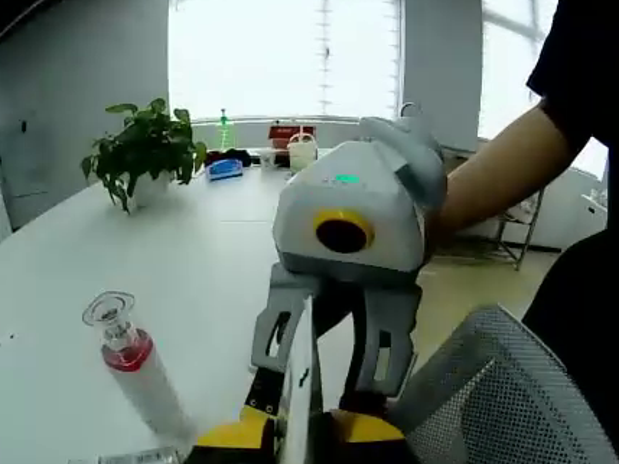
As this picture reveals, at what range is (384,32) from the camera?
1950 millimetres

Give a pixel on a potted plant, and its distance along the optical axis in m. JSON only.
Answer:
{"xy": [146, 146], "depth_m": 0.743}

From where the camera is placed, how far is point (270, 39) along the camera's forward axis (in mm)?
1990

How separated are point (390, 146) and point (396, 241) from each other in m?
0.049

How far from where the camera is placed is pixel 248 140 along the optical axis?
2.283 metres

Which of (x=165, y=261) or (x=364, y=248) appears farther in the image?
(x=165, y=261)

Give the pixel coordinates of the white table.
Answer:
(16, 362)

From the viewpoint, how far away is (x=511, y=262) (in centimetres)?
222.3

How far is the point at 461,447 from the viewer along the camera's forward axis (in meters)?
0.198

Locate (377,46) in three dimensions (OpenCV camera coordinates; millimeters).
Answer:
(525, -1445, 2002)

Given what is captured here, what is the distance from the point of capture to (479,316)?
8.86 inches

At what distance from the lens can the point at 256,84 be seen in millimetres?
2146

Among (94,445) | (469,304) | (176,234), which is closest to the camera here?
(94,445)

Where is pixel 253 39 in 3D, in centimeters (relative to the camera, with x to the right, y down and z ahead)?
(-40.5, -150.4, 198.8)

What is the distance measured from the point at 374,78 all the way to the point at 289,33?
72.9cm

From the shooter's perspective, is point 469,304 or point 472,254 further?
point 472,254

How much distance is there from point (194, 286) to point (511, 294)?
7.040 feet

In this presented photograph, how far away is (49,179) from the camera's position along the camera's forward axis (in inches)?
88.30

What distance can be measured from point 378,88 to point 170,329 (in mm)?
2283
